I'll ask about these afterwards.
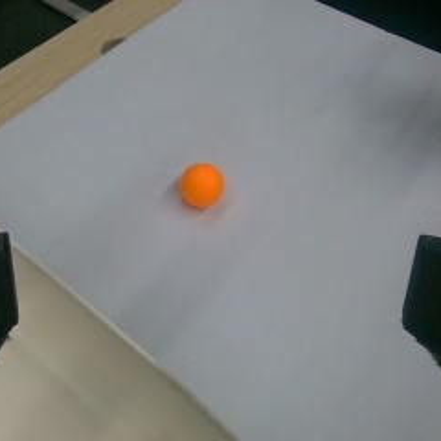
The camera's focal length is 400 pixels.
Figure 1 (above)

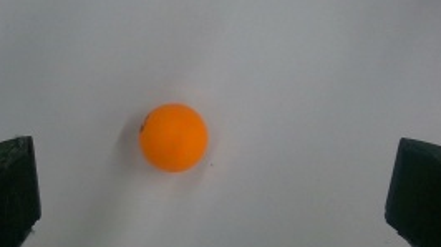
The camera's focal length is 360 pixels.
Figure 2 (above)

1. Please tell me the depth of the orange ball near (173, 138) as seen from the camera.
~19.9 cm
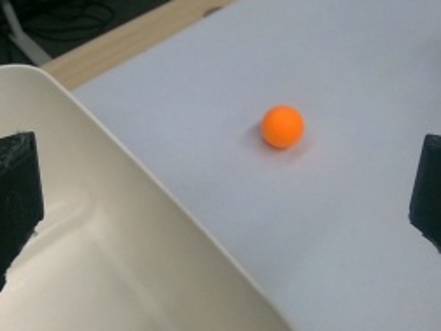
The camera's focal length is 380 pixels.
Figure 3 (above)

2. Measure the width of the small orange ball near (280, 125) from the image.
~4.1 cm
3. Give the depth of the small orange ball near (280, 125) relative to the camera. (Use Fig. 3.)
~35.4 cm
